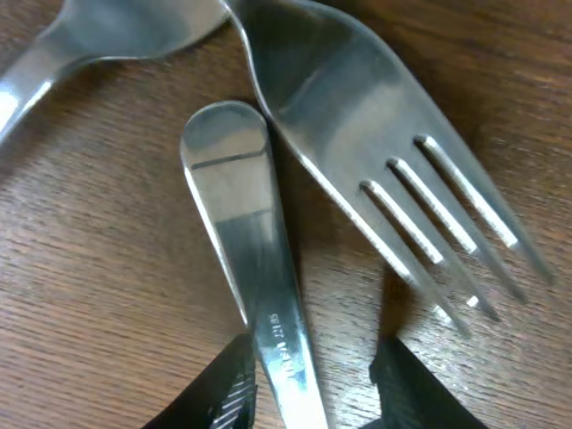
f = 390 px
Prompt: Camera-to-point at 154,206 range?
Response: ~9.1 centimetres

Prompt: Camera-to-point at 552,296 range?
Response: ~8.4 centimetres

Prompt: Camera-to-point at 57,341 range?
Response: ~10.9 centimetres

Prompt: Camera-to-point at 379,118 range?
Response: ~7.6 centimetres

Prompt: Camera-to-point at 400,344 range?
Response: ~8.4 centimetres

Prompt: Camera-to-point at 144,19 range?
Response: ~7.8 centimetres

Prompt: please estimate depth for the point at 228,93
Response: ~8.1 centimetres

